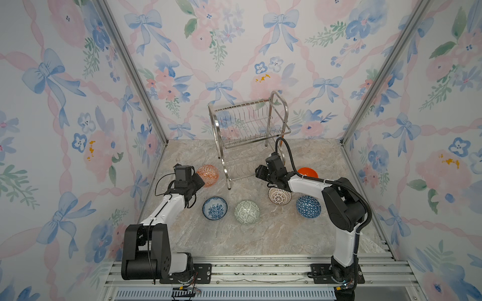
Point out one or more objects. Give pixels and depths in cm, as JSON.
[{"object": "green pattern bowl", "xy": [249, 215], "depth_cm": 90.5}]
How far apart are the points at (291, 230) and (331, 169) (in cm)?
45.0
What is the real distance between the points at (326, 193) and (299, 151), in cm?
67.2
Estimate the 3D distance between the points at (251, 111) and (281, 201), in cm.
55.4
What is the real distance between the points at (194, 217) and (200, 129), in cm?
55.6
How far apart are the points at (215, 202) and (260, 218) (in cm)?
23.7
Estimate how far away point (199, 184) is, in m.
0.826
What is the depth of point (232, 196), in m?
0.979
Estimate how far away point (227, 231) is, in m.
0.868
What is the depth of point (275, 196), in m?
0.960
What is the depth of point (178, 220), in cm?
89.9
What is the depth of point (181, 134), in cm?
123.1
